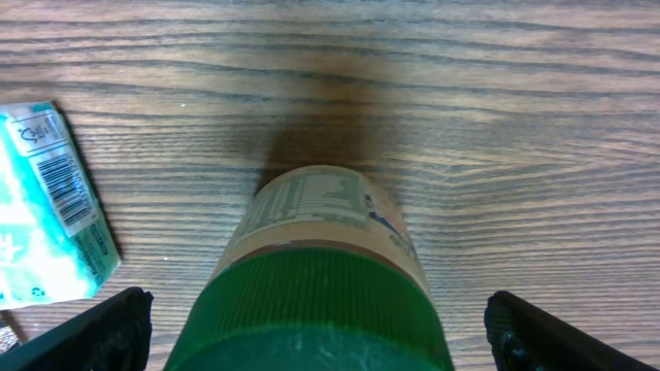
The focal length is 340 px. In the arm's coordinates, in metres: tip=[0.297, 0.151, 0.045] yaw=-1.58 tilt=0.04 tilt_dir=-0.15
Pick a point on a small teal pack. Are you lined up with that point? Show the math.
Small teal pack: at (58, 251)
Going straight down, the gripper lands at: (326, 219)
Offset right in the image ≈ -0.100 m
Offset up in the image ≈ -0.002 m
Image right, in the arm's axes = (cos(yaw), sin(yaw)) = (cos(-1.58), sin(-1.58)) = (-0.009, -1.000)
Image up, in the arm's axes = (-sin(yaw), cos(yaw)) = (1.000, -0.009)
Move = offset right × image right + offset up × image up = -0.100 × (-0.009, -1.000) + (-0.002) × (1.000, -0.009) = (-0.001, 0.100) m
Target = tip + move = (0.297, 0.151) + (-0.001, 0.100) = (0.296, 0.251) m
Length of the move = √((-0.001)² + 0.100²) = 0.100 m
Lined up (within 0.02 m)? 0.100 ≥ 0.02, so no
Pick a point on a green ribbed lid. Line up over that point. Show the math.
Green ribbed lid: at (310, 308)
Going straight down, the gripper lands at: (326, 219)
Offset right in the image ≈ -0.003 m
Offset up in the image ≈ 0.025 m, ignoring height (the point only appears below the landing spot because of the viewpoint)
Image right, in the arm's axes = (cos(yaw), sin(yaw)) = (cos(-1.58), sin(-1.58)) = (-0.009, -1.000)
Image up, in the arm's axes = (-sin(yaw), cos(yaw)) = (1.000, -0.009)
Move = offset right × image right + offset up × image up = -0.003 × (-0.009, -1.000) + 0.025 × (1.000, -0.009) = (0.025, 0.003) m
Target = tip + move = (0.297, 0.151) + (0.025, 0.003) = (0.322, 0.154) m
Length of the move = √(0.025² + 0.003²) = 0.025 m
Lined up already (within 0.02 m)? 0.025 ≥ 0.02, so no
